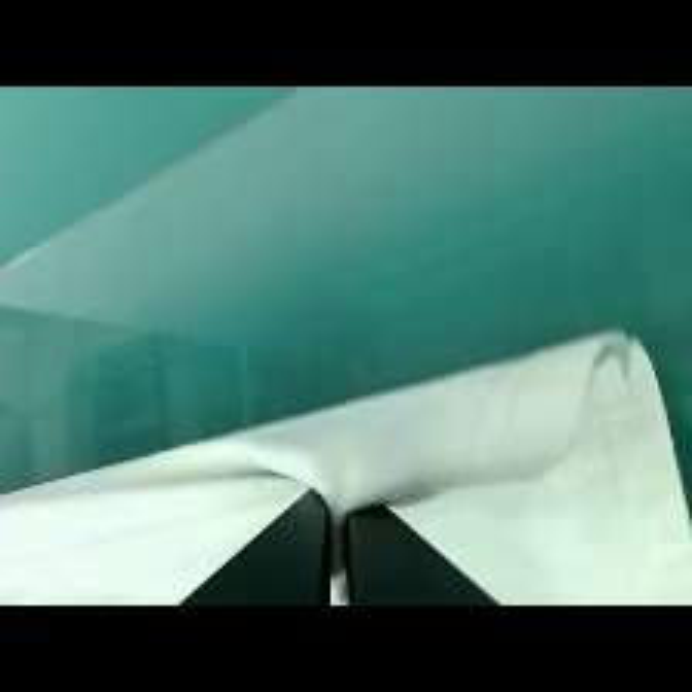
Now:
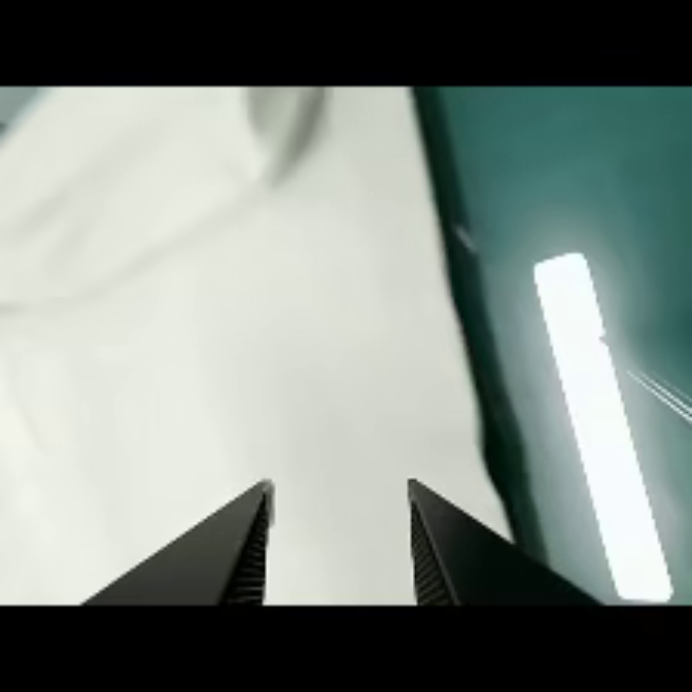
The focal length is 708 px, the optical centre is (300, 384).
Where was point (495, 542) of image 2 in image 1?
on the gripper
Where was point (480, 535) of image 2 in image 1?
on the gripper
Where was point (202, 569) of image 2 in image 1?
on the gripper
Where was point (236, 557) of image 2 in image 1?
on the gripper
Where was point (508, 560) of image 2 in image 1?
on the gripper
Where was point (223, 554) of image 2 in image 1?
on the gripper
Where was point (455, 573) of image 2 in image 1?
on the gripper
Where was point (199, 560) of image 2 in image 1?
on the gripper
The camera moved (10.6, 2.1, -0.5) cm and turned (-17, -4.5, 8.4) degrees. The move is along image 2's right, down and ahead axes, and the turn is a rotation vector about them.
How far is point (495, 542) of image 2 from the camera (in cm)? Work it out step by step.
Match in image 1: it moves with the camera, so can't triangulate
Estimated depth ≈ 12.6 cm
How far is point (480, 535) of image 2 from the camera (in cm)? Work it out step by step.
Match in image 1: it moves with the camera, so can't triangulate
Estimated depth ≈ 12.9 cm
